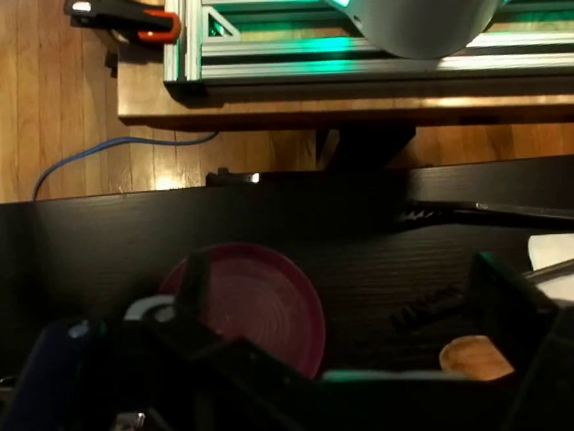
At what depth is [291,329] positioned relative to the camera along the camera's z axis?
1.691 feet

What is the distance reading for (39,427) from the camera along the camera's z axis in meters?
0.077

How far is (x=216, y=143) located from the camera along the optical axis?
133.5 centimetres

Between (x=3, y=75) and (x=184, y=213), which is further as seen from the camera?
(x=3, y=75)

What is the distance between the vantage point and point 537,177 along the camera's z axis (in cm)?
53.9

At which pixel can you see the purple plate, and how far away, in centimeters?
(263, 296), 51.9 centimeters

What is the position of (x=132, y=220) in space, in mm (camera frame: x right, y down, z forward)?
(-176, 5, 530)

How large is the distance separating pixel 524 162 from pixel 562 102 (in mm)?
80

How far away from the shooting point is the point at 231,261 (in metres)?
0.523

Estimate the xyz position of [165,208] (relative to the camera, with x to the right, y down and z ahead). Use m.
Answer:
(-0.138, -0.008, 0.532)

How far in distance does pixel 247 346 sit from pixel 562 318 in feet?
0.256

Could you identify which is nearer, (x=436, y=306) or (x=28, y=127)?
(x=436, y=306)

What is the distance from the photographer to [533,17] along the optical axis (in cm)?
54.8

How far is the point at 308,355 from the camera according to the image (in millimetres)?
508

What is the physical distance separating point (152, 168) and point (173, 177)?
0.220 ft

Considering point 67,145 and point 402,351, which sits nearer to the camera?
point 402,351

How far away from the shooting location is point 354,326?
1.700 ft

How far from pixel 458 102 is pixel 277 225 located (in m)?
0.242
